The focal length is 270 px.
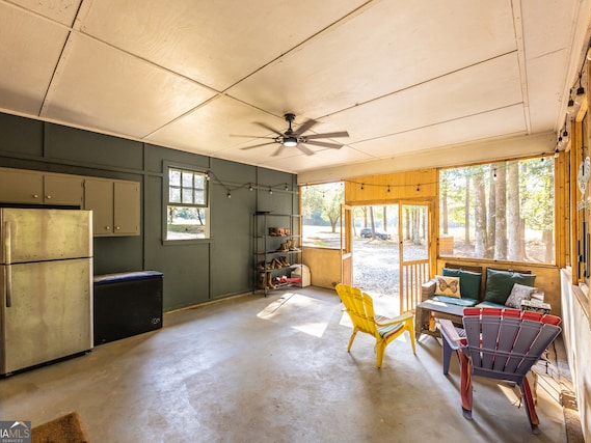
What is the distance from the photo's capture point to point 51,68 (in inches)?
89.8

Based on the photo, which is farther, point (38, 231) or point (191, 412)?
point (38, 231)

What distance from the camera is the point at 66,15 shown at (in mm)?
1690

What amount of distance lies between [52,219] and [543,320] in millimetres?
4630

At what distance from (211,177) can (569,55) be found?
4915 millimetres

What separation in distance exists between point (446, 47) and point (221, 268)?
15.8 ft

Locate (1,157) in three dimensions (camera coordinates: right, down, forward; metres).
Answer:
(-3.48, -0.76, 3.17)

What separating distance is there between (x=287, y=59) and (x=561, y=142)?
3.58 metres

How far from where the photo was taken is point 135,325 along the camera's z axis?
12.1 feet

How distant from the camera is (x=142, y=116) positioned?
3.29 metres

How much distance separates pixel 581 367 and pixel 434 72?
2.55 meters

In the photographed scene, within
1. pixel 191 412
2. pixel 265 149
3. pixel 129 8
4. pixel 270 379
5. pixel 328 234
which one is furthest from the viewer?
pixel 328 234

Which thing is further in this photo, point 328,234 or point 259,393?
point 328,234

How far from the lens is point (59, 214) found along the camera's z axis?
296cm

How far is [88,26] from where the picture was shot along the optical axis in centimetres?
178

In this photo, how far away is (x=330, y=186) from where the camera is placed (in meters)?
6.79

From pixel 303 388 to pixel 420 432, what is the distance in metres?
0.99

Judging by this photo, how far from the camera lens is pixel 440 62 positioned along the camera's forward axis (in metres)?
2.14

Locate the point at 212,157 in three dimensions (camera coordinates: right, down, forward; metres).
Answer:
(-1.62, -1.26, 5.21)

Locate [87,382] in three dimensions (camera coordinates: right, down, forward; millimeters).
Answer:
(-2006, 1555, 2579)

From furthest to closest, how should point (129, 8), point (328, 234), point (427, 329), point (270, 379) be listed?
point (328, 234) → point (427, 329) → point (270, 379) → point (129, 8)

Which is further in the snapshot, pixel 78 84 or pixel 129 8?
pixel 78 84

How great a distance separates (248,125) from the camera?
3496 millimetres
